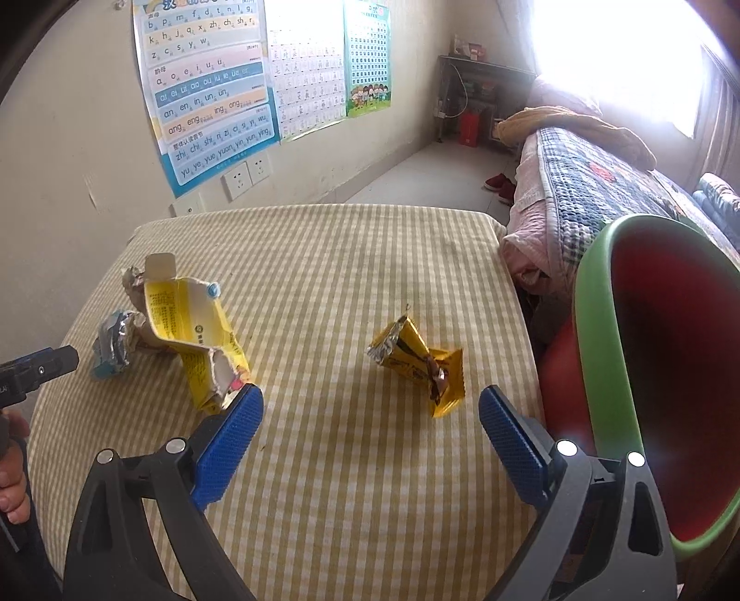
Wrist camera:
distant one of point (518, 224), point (524, 517) ... point (518, 224)
extra depth of point (483, 287) over the small yellow wrapper seen at (423, 363) (centimetres) ... 8
point (460, 336) z distance from camera (centimetres) ... 21
